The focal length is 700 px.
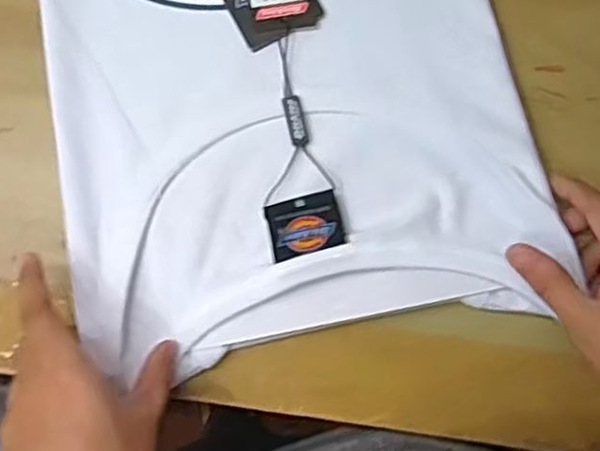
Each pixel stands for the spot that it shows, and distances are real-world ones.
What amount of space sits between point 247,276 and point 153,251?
0.05 m

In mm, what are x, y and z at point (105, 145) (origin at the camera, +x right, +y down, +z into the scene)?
(-108, -45, 384)

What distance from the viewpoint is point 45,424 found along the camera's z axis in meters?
0.32

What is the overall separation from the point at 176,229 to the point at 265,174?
0.06m

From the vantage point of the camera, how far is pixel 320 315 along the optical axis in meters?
0.38

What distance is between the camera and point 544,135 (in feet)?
1.34

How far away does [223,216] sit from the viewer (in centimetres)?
38.2

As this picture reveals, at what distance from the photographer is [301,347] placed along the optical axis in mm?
395

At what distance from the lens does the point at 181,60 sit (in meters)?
0.40

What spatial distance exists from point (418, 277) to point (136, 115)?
17.8 cm

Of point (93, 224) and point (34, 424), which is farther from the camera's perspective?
point (93, 224)

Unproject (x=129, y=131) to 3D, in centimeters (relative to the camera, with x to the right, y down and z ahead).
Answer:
(-9.6, -5.3, 38.7)

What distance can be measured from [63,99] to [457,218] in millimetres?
227

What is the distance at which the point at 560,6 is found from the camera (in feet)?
1.36

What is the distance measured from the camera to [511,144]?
0.39 m

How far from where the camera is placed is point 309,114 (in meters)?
0.39

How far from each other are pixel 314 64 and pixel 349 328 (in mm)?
148

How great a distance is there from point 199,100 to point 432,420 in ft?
0.70

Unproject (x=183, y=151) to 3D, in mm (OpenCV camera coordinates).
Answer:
(-65, -42, 387)
